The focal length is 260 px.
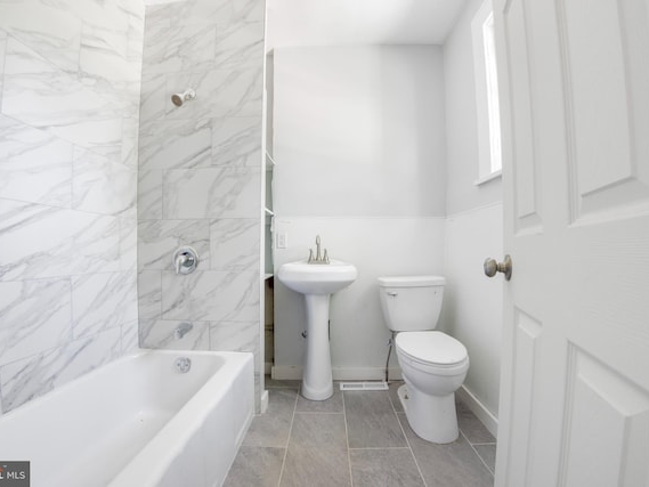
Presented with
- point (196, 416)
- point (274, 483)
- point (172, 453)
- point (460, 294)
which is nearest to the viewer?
point (172, 453)

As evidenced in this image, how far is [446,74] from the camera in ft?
6.24

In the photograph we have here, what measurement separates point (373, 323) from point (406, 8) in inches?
80.8

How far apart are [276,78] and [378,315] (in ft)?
6.15

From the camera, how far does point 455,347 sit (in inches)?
52.4

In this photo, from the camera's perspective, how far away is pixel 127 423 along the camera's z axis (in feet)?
4.03

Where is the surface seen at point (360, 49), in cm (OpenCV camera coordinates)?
(26, -141, 193)

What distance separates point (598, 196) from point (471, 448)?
1352mm

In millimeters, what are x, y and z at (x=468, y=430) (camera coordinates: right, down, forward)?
(729, 954, 1367)

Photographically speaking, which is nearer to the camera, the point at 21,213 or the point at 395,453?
the point at 21,213

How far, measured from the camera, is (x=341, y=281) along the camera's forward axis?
1.50 meters

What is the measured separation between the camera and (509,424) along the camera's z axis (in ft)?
2.17

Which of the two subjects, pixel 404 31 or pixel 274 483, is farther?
pixel 404 31

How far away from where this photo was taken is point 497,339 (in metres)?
1.35

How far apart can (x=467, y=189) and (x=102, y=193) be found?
2.00 m

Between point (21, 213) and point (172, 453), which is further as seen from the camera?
point (21, 213)

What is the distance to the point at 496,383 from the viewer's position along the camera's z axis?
135cm

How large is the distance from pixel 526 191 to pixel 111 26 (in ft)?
6.36

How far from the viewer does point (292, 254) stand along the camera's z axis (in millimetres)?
1875

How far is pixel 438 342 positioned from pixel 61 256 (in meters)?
1.78

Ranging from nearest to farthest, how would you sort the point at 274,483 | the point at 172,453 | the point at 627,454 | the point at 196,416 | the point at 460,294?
the point at 627,454
the point at 172,453
the point at 196,416
the point at 274,483
the point at 460,294

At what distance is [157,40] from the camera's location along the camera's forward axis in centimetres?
150

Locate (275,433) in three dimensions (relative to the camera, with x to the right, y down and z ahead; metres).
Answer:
(-0.25, 0.95, 1.30)
